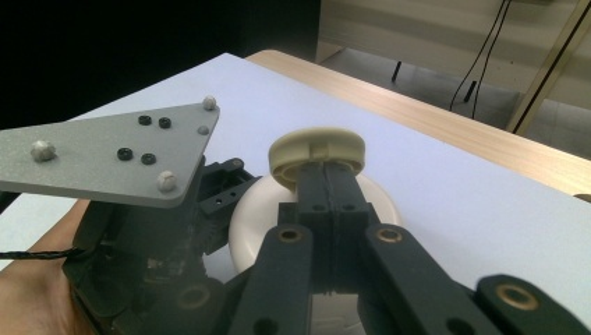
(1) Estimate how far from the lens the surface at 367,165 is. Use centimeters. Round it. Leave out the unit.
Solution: 32
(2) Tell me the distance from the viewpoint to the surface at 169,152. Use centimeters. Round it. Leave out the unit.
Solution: 10
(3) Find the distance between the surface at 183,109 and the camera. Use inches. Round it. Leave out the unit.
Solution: 5
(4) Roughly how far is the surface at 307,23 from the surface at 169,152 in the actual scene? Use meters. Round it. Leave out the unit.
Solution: 1.22
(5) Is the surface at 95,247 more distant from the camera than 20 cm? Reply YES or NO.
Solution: NO
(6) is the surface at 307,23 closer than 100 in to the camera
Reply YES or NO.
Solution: YES
